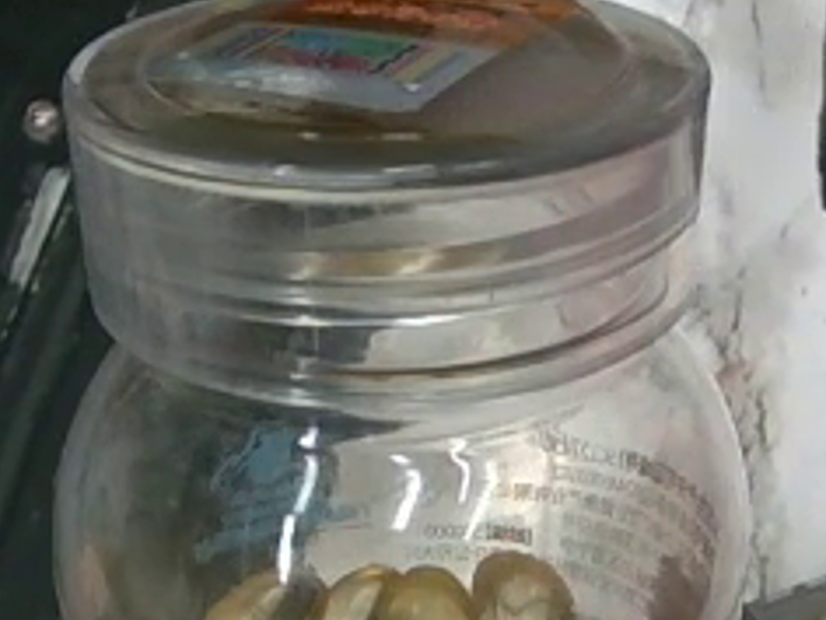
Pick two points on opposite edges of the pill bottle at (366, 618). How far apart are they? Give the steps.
Physical span ≈ 5.0 cm
Edge pixels: (64, 618), (736, 618)
Apparent span = 736 - 64 = 672 px
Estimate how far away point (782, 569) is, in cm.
31.3
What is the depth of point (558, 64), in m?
0.089
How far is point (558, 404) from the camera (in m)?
0.091
